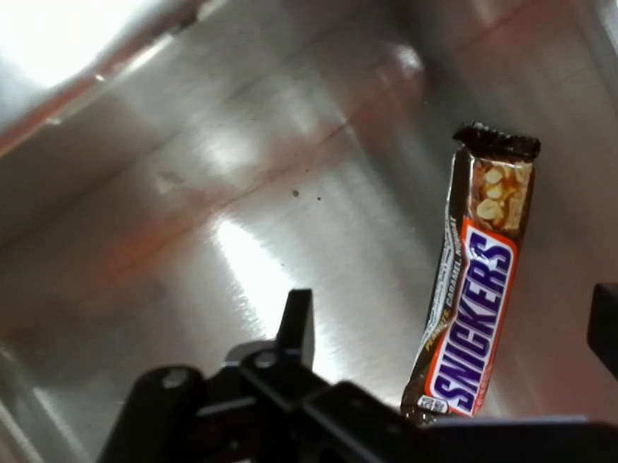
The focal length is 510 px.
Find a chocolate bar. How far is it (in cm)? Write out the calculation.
Location: (473, 289)
Opposite edges: (436, 270), (512, 285)
Apparent size = √((512 − 436)² + (285 − 270)²) = 77 px
Real size ≈ 3.3 cm
Depth = focal length × real size / apparent size = 510 × 3.3 / 77 = 21.9 cm
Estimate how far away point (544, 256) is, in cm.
21.4
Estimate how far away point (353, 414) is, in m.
0.09
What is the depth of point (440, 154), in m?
0.21
